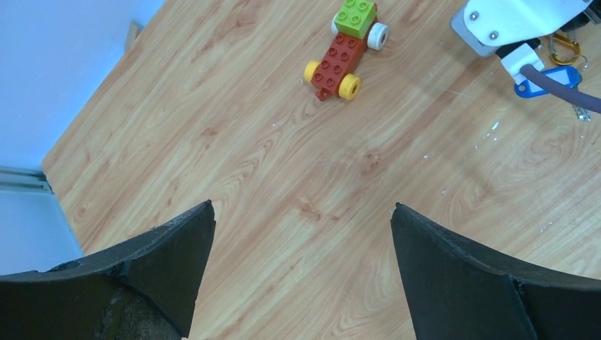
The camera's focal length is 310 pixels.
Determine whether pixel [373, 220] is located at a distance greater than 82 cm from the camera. no
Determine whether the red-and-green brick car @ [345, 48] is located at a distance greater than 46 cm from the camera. no
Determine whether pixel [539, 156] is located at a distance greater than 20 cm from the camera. yes
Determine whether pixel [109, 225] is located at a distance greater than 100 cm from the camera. no
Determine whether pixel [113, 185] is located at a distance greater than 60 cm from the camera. no
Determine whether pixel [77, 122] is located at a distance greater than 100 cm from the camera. no
